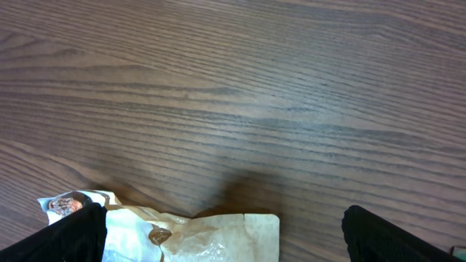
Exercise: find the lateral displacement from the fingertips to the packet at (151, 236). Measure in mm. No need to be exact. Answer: left 71
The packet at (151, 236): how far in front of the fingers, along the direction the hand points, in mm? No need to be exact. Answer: 77
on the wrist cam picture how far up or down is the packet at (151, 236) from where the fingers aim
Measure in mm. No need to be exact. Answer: down 100
